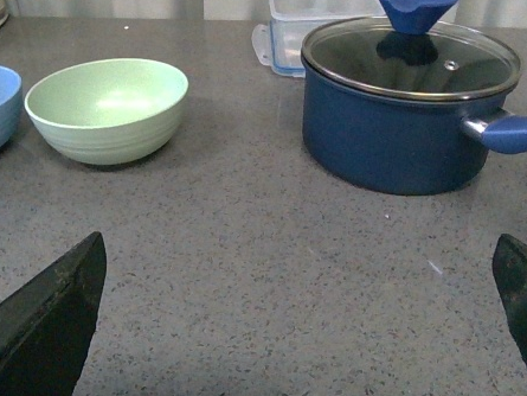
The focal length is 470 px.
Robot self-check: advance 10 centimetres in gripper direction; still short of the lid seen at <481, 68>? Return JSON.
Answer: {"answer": true}
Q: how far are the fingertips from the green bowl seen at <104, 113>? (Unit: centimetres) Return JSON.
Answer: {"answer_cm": 38.4}
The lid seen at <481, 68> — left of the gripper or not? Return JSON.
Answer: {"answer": false}
